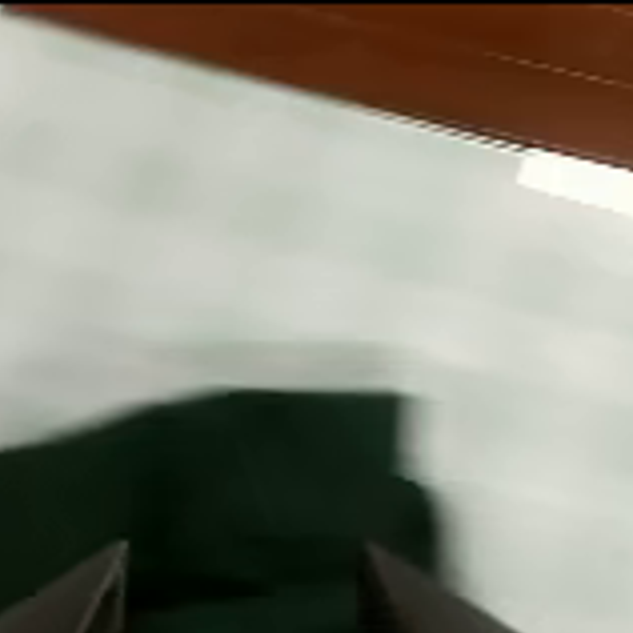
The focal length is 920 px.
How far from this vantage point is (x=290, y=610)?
452mm

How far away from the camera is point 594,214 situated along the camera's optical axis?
53.5cm

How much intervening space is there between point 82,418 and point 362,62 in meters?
0.27

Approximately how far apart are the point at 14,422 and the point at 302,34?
283 millimetres

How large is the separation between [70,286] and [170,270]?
0.185 feet

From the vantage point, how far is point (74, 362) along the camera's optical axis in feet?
1.61

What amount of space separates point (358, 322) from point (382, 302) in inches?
0.69

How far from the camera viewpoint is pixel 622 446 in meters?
0.50

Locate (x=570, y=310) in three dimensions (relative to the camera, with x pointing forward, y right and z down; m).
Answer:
(0.517, 0.138, -0.003)

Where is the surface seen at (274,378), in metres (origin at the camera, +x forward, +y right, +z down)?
(0.496, -0.023, 0.034)

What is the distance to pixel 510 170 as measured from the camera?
21.25 inches

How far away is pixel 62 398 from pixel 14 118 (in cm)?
17.2

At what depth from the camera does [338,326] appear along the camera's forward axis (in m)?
0.51

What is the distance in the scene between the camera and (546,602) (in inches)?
18.55

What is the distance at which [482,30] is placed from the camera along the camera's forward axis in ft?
1.87

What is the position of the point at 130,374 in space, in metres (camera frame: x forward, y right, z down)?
(0.492, -0.101, 0.031)

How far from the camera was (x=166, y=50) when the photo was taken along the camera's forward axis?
21.79 inches

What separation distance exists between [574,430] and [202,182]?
0.25m
